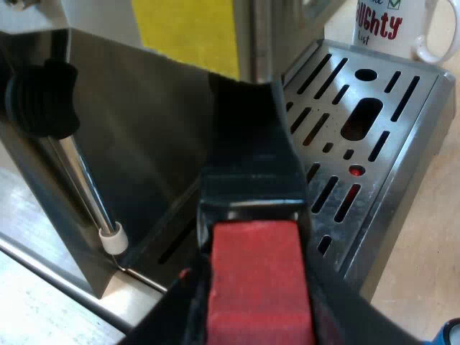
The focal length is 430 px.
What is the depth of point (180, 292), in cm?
9.1
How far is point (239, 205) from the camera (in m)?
0.098
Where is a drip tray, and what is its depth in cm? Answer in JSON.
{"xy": [374, 136], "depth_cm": 32.3}
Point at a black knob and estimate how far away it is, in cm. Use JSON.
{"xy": [39, 97], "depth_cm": 16.2}
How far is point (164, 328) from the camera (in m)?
0.078
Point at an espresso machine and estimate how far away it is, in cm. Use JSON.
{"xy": [144, 136], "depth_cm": 23.5}
